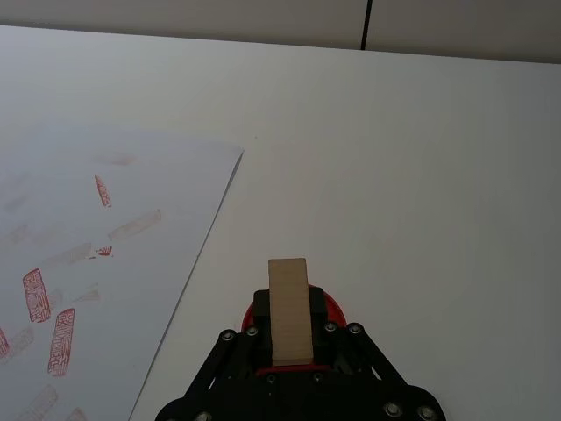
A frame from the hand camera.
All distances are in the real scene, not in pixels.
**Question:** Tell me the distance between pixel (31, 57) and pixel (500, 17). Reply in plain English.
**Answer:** The real-world distance between pixel (31, 57) and pixel (500, 17) is approximately 487 millimetres.

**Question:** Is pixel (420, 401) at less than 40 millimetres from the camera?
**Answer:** no

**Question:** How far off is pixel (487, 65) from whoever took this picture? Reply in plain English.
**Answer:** The camera is separated from pixel (487, 65) by 336 millimetres.

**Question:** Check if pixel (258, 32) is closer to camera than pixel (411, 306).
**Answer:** no

